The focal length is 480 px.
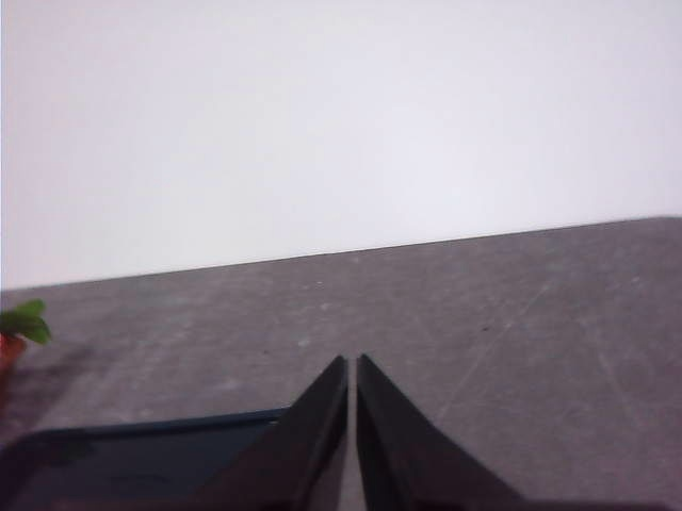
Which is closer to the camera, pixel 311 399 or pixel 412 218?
pixel 311 399

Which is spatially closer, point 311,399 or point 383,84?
point 311,399

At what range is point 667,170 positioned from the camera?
71.1 centimetres

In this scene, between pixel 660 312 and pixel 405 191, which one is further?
pixel 405 191

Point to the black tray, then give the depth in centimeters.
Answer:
(129,463), 34.9 centimeters

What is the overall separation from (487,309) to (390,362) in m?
0.141

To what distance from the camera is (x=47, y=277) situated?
790mm

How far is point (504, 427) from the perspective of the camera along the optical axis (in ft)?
1.143

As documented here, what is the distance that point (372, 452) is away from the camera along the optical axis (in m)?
0.090

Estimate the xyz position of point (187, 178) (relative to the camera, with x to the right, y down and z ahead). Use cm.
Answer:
(-24.5, -11.4, 72.7)

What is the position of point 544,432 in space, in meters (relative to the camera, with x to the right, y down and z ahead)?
(0.136, 0.126, 0.339)

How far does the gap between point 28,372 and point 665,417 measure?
1.953 ft

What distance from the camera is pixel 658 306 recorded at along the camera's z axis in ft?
1.589

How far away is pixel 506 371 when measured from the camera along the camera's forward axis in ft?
1.352

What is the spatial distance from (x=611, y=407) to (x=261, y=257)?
0.547 meters

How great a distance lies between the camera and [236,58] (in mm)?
659

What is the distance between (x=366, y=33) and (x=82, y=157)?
0.450m

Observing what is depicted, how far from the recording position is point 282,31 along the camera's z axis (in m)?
0.644
